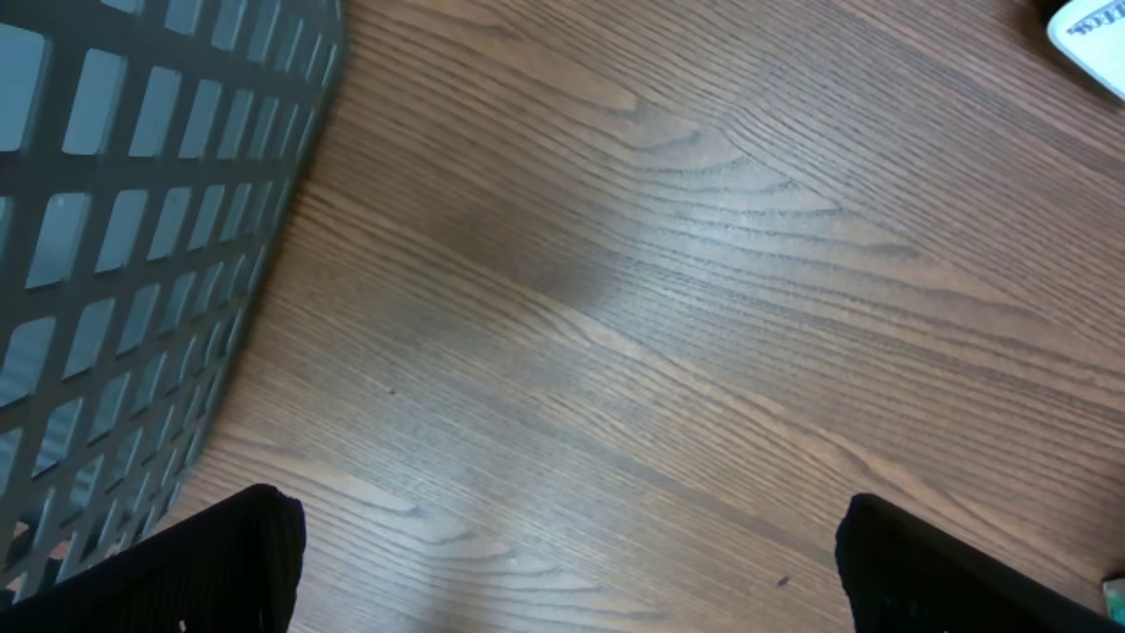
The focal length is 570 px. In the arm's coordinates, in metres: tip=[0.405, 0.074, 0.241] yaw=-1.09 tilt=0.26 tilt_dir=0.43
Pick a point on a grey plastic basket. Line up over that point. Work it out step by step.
Grey plastic basket: pixel (166, 94)
Where the gripper would land: (559, 292)
Error right in the image ≈ -0.113 m
Error up in the image ≈ 0.082 m
Image right, in the arm's axes = (cos(yaw), sin(yaw)) = (cos(-1.09), sin(-1.09)) = (0.462, -0.887)
Image up, in the arm's axes = (-sin(yaw), cos(yaw)) = (0.887, 0.462)
Move = error right × image right + error up × image up = -0.113 × (0.462, -0.887) + 0.082 × (0.887, 0.462) = (0.021, 0.138) m
Goal = tip + move = (0.405, 0.074) + (0.021, 0.138) = (0.426, 0.212) m
Length of the move = √(0.021² + 0.138²) = 0.140 m
Lined up to begin with (within 0.02 m)? 0.140 ≥ 0.02, so no
